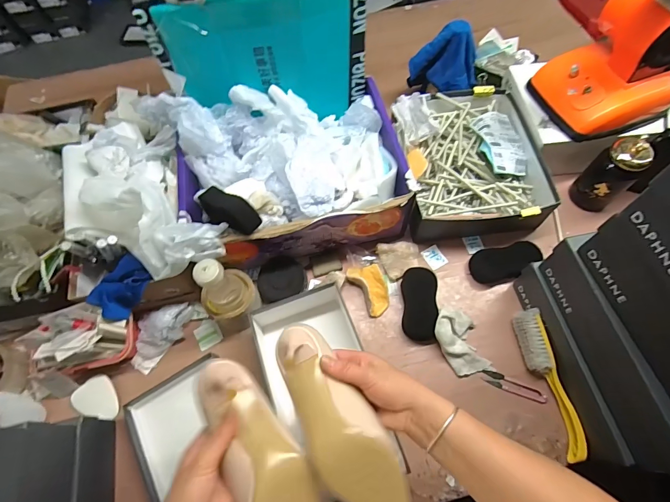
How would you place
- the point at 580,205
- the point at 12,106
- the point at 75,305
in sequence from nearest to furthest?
1. the point at 75,305
2. the point at 580,205
3. the point at 12,106

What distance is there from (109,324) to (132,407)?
14.6 centimetres

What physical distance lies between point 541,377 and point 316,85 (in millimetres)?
658

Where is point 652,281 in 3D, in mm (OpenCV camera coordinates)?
(341, 33, 387)

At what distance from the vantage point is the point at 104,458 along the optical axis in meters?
0.566

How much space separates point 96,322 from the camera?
1.980 ft

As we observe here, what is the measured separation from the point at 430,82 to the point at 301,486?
0.810 meters

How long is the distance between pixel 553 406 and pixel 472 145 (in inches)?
19.64

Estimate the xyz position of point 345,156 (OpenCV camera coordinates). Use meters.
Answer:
(0.020, -0.176, 0.672)

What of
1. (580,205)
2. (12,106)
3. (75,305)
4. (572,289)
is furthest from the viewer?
(12,106)

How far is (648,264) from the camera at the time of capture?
0.388m

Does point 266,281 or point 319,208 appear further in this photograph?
point 266,281

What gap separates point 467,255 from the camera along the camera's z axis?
0.714 metres

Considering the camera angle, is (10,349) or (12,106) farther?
(12,106)

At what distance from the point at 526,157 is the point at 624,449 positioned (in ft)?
1.712

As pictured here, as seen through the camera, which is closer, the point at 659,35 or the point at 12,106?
the point at 659,35

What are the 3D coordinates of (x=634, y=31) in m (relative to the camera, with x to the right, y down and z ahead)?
(0.490, -0.360, 0.592)

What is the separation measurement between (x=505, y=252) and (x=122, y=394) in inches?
28.69

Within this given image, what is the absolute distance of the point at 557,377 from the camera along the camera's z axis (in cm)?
57.7

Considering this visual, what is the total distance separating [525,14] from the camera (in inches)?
40.98

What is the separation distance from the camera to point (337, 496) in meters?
0.348

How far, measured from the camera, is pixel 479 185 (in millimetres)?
724

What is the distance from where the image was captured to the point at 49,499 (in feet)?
1.484
